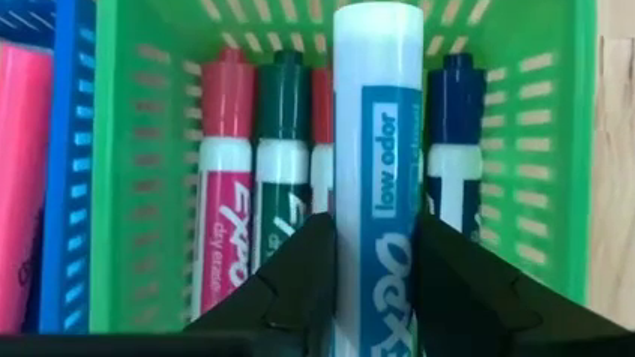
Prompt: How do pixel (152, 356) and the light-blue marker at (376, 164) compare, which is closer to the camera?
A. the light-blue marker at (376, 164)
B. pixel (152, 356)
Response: B. pixel (152, 356)

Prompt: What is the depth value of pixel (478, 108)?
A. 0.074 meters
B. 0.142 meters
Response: B. 0.142 meters

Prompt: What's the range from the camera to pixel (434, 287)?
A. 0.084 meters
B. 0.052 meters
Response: A. 0.084 meters

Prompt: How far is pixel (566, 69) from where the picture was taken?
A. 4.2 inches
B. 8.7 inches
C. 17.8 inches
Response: A. 4.2 inches

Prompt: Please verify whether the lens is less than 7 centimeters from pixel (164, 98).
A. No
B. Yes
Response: A. No

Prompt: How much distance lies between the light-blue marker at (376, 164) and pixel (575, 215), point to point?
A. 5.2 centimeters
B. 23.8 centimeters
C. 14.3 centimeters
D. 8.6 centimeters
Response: A. 5.2 centimeters

